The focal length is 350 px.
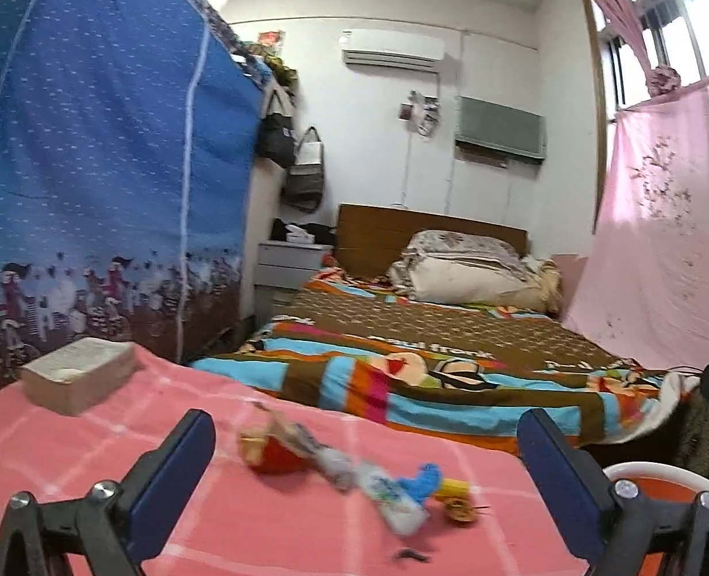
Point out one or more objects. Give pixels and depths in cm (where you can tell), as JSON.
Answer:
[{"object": "white-rimmed orange bin", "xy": [656, 474]}, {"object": "beige box", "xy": [78, 373], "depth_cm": 26.0}, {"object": "striped cover", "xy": [426, 362]}, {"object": "clear plastic wrapper", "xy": [386, 494]}, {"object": "red wrapper", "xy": [276, 457], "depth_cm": 22.9}, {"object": "blue fabric wardrobe", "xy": [98, 178], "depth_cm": 68.7}]

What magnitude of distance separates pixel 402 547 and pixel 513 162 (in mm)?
2789

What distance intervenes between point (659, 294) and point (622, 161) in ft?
2.42

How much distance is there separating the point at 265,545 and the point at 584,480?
0.18 meters

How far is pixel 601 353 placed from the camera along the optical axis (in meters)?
1.11

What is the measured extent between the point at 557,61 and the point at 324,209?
218.1 centimetres

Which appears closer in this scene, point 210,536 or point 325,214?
point 210,536

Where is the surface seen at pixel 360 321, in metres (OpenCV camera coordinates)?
(0.023, 0.122, 1.308)

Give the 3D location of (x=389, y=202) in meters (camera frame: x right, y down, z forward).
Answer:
(0.250, -0.629, 2.543)

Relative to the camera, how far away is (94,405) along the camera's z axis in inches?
10.34

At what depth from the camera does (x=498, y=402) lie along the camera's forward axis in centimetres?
59.7

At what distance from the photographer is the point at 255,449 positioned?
0.23 m

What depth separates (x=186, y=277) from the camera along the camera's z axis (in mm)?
1190

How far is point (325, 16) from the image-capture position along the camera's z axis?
2380 millimetres

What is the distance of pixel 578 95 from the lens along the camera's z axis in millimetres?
1699

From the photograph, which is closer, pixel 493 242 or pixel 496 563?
pixel 496 563

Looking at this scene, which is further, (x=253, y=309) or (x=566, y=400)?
(x=253, y=309)

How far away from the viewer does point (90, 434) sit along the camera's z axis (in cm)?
22.0
